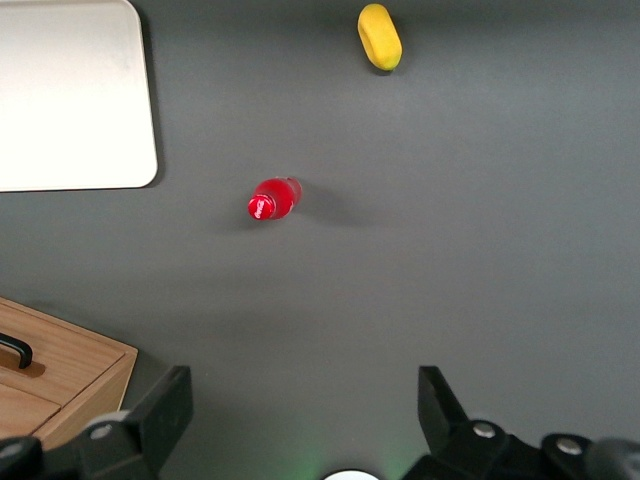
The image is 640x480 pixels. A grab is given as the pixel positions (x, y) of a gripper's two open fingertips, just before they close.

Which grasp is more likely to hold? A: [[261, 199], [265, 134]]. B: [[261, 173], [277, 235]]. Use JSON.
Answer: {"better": "B", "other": "finger_hits_object"}

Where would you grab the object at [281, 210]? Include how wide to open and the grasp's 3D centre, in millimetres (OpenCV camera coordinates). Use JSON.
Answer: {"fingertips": [[259, 183], [286, 218]], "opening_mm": 54, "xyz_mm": [-63, -48, 472]}

